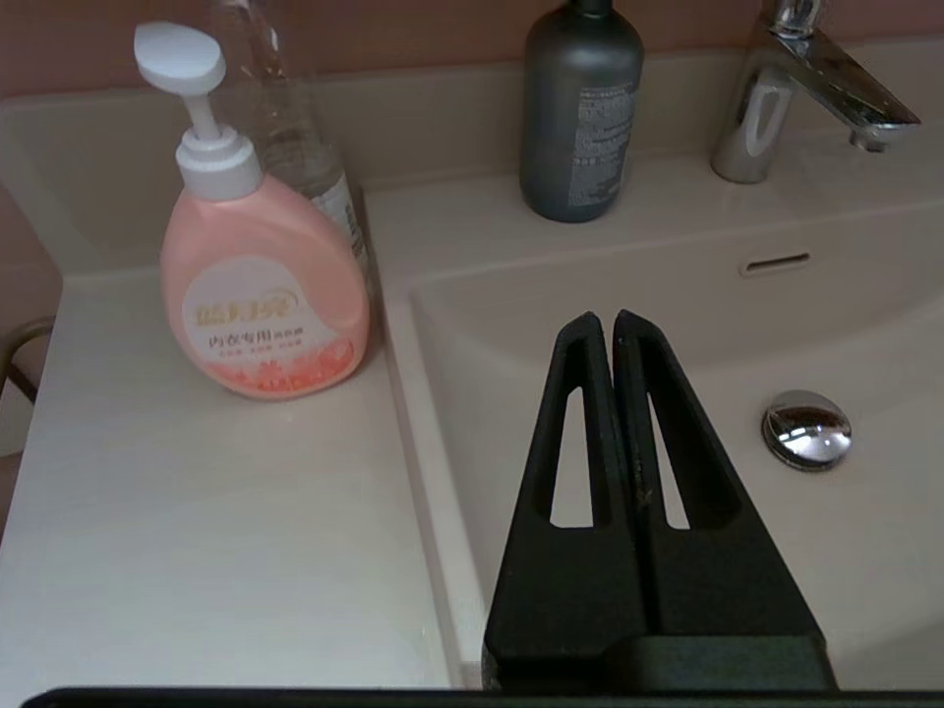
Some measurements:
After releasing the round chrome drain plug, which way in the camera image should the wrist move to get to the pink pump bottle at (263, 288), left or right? left
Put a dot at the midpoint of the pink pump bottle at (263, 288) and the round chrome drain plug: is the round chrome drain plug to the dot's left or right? right
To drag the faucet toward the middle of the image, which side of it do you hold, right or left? left
